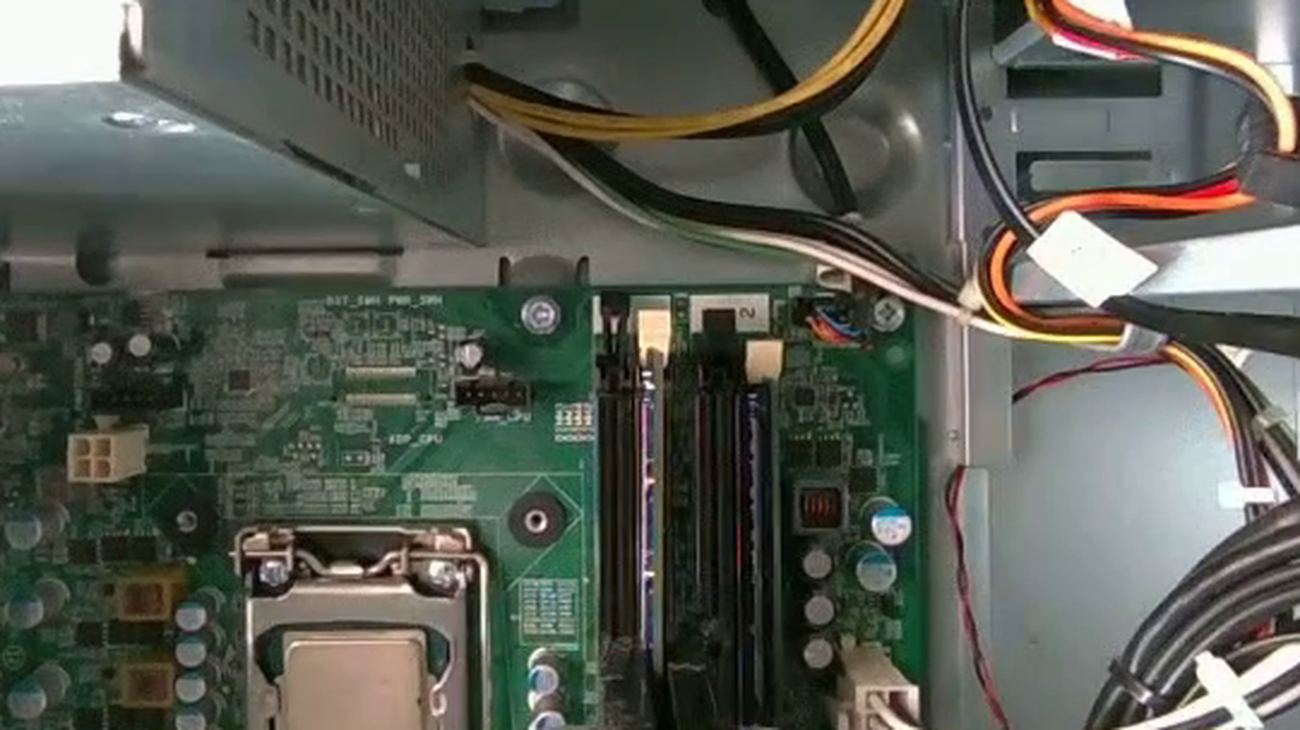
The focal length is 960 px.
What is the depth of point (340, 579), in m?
0.20
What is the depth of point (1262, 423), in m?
0.16
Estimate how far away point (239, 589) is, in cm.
20.0
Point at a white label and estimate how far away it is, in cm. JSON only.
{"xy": [1077, 253], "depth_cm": 13.0}
